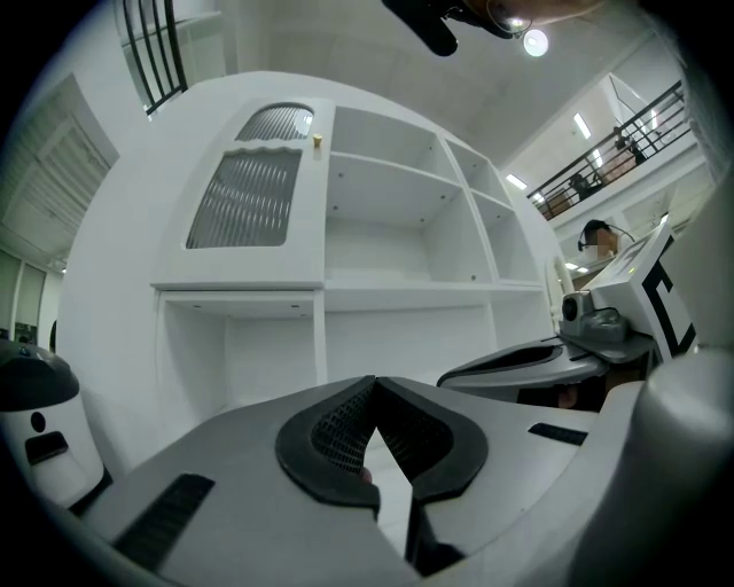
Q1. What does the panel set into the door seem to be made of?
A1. Ribbed glass or clear plastic

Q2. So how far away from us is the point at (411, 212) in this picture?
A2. 0.555 m

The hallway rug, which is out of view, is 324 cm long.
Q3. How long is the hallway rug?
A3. The hallway rug is 324 cm long.

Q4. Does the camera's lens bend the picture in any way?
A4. Yes, it has a strong fisheye curve with dark corners.

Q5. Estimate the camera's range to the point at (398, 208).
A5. 0.532 m

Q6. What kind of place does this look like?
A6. An indoor space with an upper level

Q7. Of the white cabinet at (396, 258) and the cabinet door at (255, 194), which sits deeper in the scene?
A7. the white cabinet

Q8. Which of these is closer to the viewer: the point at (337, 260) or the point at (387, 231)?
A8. the point at (337, 260)

